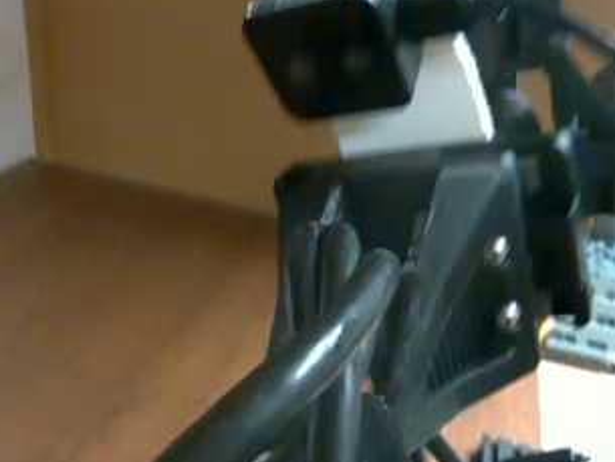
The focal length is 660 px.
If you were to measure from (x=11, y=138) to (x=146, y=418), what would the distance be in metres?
0.60

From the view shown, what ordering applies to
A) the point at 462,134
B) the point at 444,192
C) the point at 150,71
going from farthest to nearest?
the point at 150,71 > the point at 462,134 > the point at 444,192

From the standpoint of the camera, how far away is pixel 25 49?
1.00 meters

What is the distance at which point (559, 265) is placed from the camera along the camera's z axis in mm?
211

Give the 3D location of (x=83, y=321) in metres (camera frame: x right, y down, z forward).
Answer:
(-0.242, 0.097, 0.729)

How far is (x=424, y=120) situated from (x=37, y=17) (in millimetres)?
943

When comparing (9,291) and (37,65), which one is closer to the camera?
(9,291)

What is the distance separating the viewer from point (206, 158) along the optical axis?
3.282 feet

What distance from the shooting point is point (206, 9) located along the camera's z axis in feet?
2.97

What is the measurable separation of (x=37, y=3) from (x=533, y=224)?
964 mm

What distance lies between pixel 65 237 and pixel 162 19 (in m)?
0.33

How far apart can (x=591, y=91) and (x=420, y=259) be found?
0.441 feet

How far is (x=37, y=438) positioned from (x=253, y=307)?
27.7cm

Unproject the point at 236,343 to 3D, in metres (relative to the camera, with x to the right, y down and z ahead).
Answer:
(-0.076, 0.122, 0.726)

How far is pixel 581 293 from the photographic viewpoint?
0.694ft

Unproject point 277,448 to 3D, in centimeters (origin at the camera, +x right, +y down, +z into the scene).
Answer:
(-0.3, 2.4, 7.5)

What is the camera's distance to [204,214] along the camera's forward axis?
979 mm

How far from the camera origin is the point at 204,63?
3.077ft

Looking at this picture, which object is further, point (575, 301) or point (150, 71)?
point (150, 71)

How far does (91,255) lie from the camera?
849mm

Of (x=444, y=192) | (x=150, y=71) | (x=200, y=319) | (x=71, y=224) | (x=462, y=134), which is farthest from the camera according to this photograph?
(x=150, y=71)

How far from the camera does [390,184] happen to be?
0.666 feet

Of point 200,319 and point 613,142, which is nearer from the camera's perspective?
point 613,142
